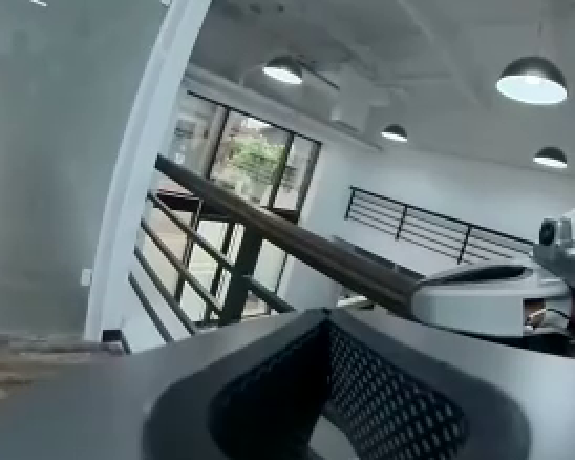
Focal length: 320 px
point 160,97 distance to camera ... 1300 mm.
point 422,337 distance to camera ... 78 mm.
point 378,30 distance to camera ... 3693 mm.
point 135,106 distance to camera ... 1278 mm.
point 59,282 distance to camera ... 1360 mm.
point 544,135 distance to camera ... 4201 mm.
